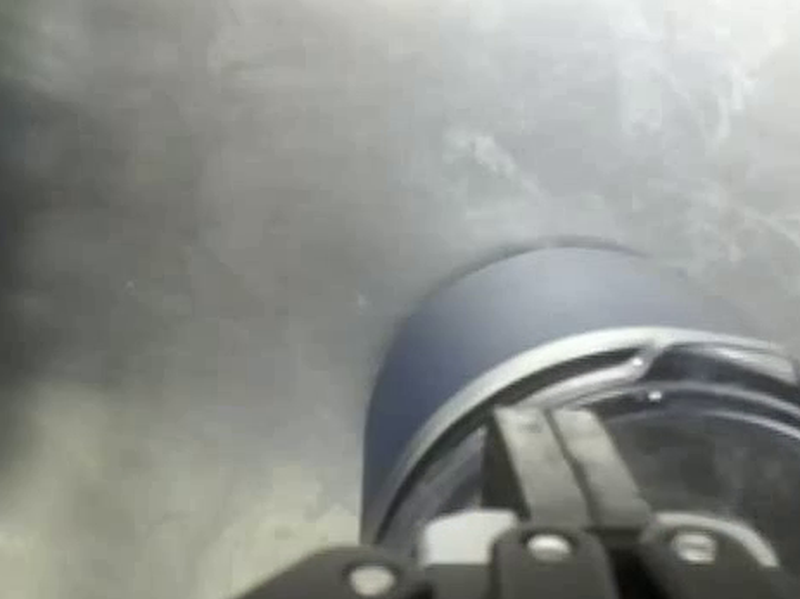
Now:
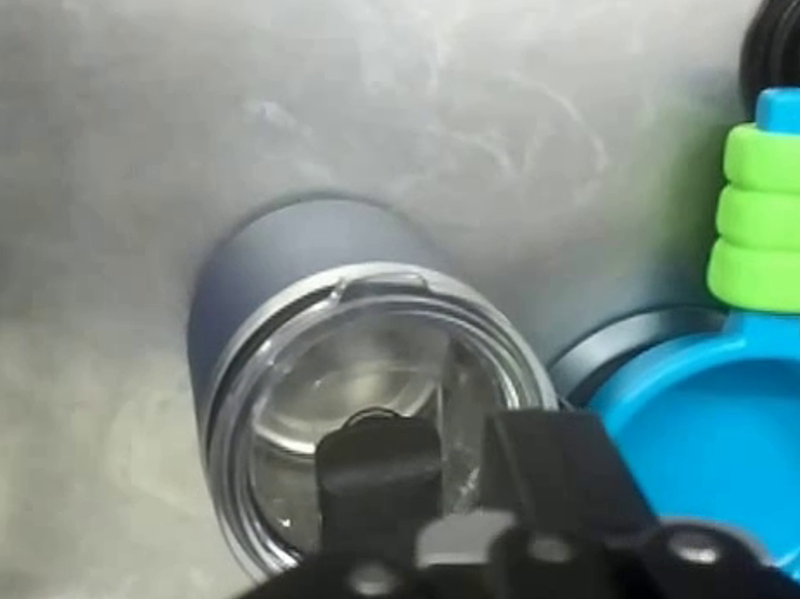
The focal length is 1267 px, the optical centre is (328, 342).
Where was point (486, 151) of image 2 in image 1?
[785, 240]
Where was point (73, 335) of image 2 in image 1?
[168, 423]
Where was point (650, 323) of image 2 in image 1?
out of view
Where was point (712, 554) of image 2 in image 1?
on the gripper
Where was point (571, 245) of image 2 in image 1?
out of view
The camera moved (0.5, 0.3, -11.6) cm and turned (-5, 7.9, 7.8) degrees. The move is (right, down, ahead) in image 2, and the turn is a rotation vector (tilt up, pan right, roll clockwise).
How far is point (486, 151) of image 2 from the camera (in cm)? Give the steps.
In image 1: (785, 240)
Lens distortion: small
Without the rotation = (785, 240) rotated by (5, -7.9, -7.8) degrees = (576, 86)
Parallax in x = 576 − 486 = 90 px
Pixels from centre = 576 − 328 = 248 px
Depth = (focal length × move right − pixels from centre × move ahead) / parallax = (1267 × 0.5 − 248 × (-11.6)) / 90 = (633.5 − (-2876.8)) / 90 = 3510.3 / 90 = 39.0 cm
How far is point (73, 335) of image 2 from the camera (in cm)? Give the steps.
In image 1: (168, 423)
Lens distortion: small
Without the rotation = (168, 423) rotated by (5, -7.9, -7.8) degrees = (-7, 347)
Parallax in x = -7 − 73 = -80 px
Pixels from centre = -7 − 328 = -335 px
Depth = (focal length × move right − pixels from centre × move ahead) / parallax = (1267 × 0.5 − (-335) × (-11.6)) / (-80) = (633.5 − 3886) / (-80) = -3252.5 / (-80) = 40.7 cm
